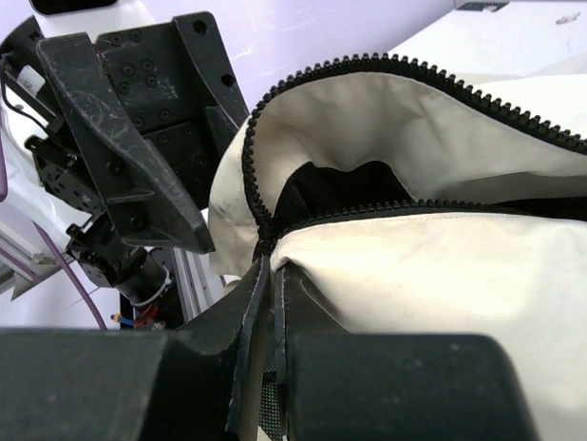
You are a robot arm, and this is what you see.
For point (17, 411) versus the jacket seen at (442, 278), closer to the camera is point (17, 411).
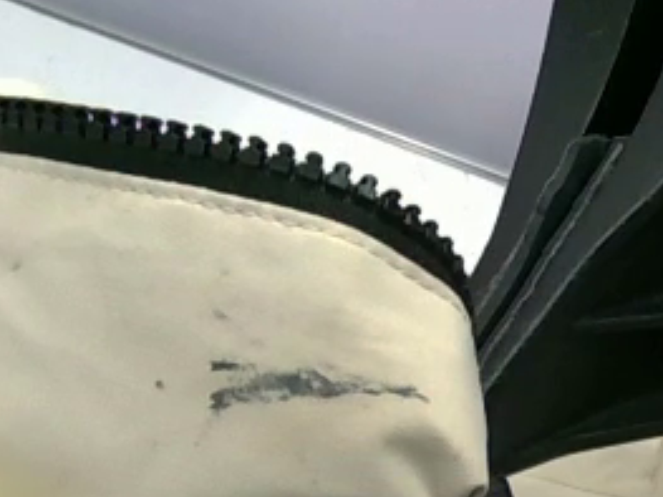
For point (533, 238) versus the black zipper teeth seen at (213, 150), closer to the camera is the black zipper teeth seen at (213, 150).
